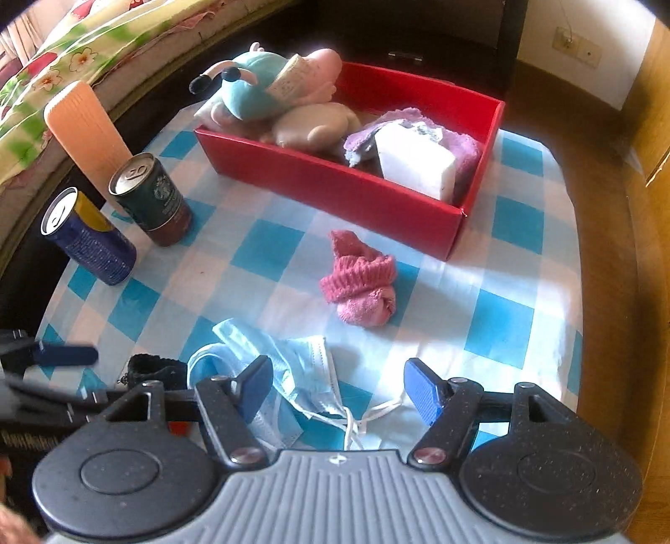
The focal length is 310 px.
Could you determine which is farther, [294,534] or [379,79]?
[379,79]

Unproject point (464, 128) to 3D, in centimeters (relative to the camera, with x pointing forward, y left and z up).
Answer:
(30.3, -14.4, 18.6)

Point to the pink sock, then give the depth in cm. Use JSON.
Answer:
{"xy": [359, 288], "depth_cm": 21.3}

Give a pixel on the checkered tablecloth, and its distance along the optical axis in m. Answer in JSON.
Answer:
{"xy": [502, 317], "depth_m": 0.232}

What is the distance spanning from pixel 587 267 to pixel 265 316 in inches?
25.55

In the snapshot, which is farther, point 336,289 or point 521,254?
point 521,254

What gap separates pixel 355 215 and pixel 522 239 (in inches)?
6.29

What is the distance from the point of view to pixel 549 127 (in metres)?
0.688

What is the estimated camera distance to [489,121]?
0.909 feet

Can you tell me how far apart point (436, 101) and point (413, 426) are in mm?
328

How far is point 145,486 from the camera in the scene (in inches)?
1.58

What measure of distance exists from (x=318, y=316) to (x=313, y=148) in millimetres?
154

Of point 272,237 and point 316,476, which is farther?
point 272,237

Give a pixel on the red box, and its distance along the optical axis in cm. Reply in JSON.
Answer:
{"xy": [335, 188], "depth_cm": 24.6}

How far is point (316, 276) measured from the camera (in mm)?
265

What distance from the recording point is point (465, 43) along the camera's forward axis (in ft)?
1.615

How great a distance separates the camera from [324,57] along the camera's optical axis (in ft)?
0.925

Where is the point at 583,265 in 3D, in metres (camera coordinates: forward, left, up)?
(0.510, -0.521, 0.052)

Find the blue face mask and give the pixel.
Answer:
[289, 368]

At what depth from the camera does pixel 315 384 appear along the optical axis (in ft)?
0.702

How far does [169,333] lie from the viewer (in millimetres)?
259

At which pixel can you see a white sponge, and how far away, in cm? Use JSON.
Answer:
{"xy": [414, 161], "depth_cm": 19.5}
